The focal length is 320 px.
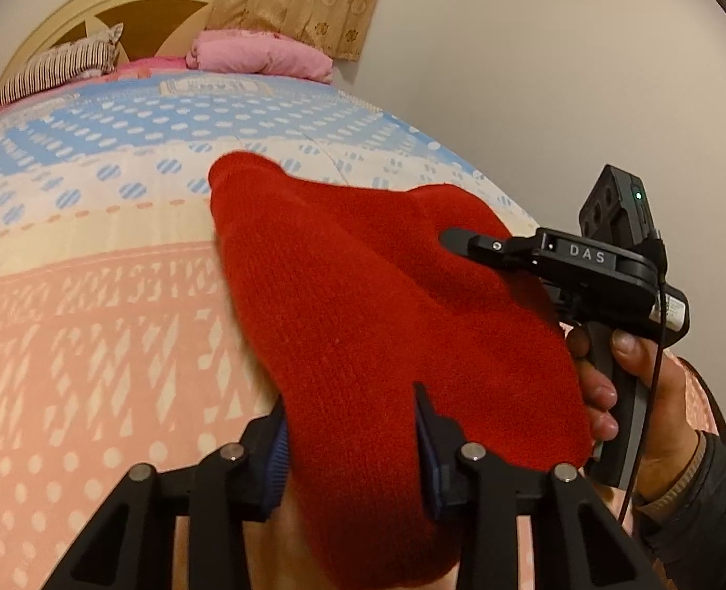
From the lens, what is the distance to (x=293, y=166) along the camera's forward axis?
0.356 metres

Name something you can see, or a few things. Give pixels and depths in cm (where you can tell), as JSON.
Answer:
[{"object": "bed", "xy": [101, 320], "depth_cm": 14.2}, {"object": "red knit garment", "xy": [361, 330]}]

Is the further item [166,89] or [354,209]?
[166,89]

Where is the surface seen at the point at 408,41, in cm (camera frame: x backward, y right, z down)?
(-147.8, 29.3, -155.3)

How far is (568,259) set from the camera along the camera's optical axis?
135 millimetres

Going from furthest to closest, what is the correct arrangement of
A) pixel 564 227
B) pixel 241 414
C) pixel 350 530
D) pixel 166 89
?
pixel 564 227 > pixel 166 89 > pixel 241 414 > pixel 350 530

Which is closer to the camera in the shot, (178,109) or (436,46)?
(178,109)

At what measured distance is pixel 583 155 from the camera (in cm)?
99.3

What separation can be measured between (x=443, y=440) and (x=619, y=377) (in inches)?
5.64

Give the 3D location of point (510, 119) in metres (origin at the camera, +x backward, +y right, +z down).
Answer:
(-1.266, 0.728, -0.866)

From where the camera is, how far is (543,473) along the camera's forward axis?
0.068m

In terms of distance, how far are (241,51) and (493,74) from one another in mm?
1210

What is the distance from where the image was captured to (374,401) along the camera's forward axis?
102mm

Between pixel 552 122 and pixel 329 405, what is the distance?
4.991 feet

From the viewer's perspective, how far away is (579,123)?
953 millimetres

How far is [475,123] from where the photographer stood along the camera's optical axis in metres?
1.464

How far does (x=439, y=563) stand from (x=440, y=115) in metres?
2.023

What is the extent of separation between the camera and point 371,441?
0.091 m
